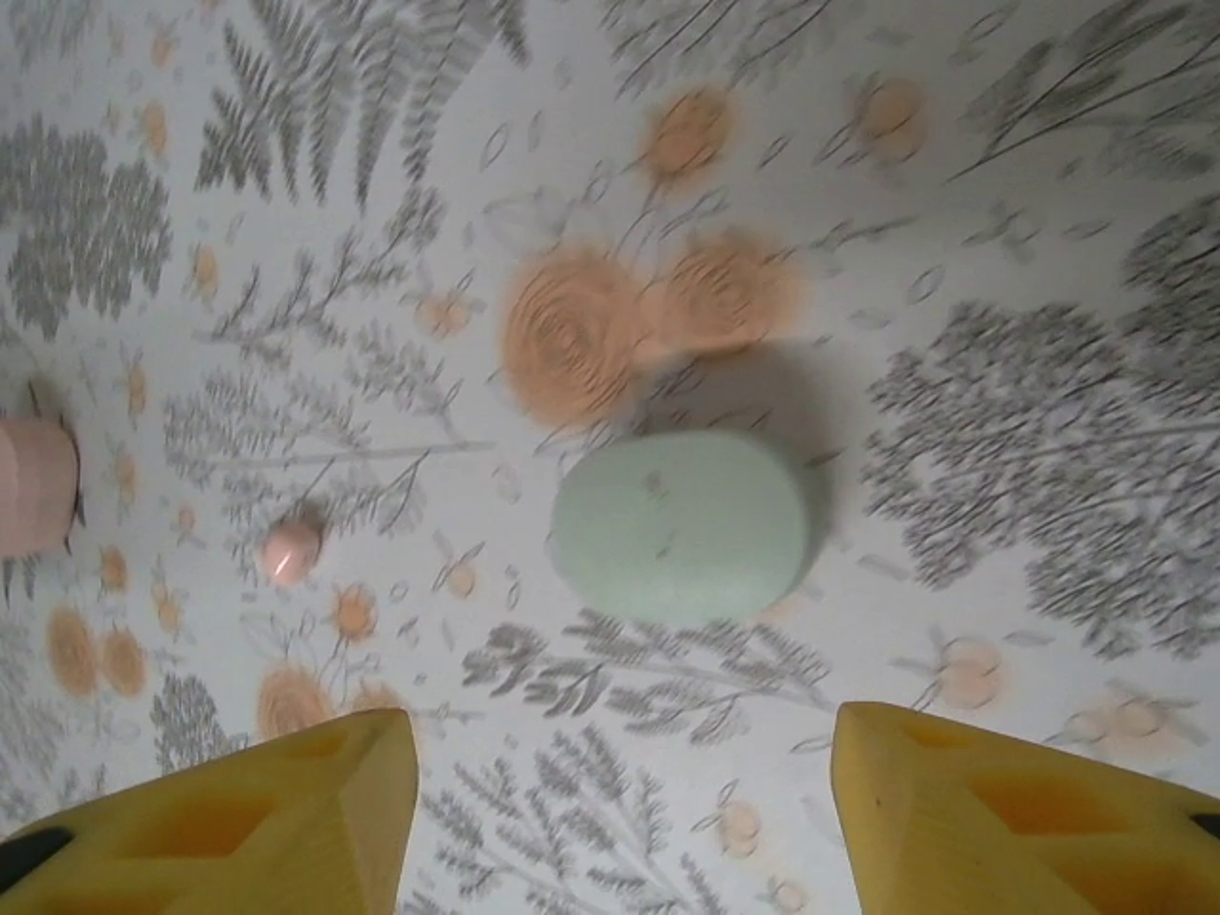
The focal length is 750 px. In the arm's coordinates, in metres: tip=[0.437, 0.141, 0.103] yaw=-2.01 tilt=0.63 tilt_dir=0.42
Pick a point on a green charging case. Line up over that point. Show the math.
Green charging case: at (683, 525)
Going straight down, the gripper lands at: (805, 593)
Gap right in the image: about -0.017 m
Gap up in the image: about 0.018 m
Image right, in the arm's axes = (cos(yaw), sin(yaw)) = (cos(-2.01), sin(-2.01)) = (-0.425, -0.905)
Image up, in the arm's axes = (-sin(yaw), cos(yaw)) = (0.905, -0.425)
Move = gap right * image right + gap up * image up = -0.017 * (-0.425, -0.905) + 0.018 * (0.905, -0.425) = (0.024, 0.008) m
Goal = tip + move = (0.437, 0.141) + (0.024, 0.008) = (0.461, 0.149) m
Distance to move = sqrt(0.024^2 + 0.008^2) = 0.025 m
Lined up already (within 0.02 m)? 0.025 >= 0.02, so no
